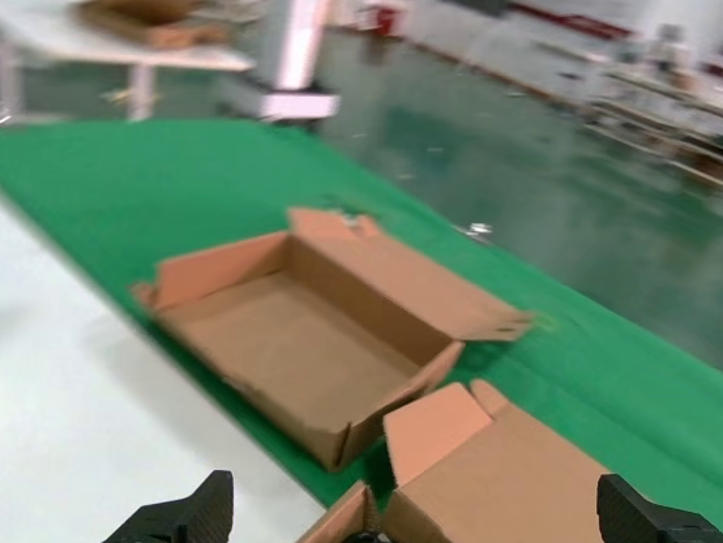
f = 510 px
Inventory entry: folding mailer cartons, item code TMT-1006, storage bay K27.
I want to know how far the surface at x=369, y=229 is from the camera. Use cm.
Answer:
78.2
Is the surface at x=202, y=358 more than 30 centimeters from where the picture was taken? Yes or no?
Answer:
Yes
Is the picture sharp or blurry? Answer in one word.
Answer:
Blurry
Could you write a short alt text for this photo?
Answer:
Open cardboard boxes sit on a green-covered surface in a workshop-like room.
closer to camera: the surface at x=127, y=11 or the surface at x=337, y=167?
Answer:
surface at x=337, y=167
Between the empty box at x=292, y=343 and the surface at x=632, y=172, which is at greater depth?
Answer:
surface at x=632, y=172
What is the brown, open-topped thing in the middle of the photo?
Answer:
A cardboard box
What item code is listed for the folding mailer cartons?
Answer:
The item code listed is TMT-1006.
